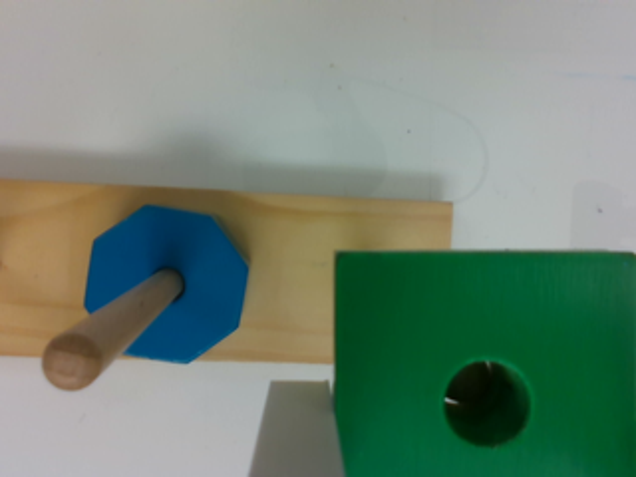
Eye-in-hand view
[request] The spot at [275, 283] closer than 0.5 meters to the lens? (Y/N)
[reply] Y
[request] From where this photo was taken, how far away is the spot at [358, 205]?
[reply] 31.0 centimeters
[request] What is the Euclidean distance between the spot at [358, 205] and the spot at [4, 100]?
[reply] 18.8 centimeters
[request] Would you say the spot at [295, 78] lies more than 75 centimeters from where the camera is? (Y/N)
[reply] N
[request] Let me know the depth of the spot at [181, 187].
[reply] 30.5 centimeters
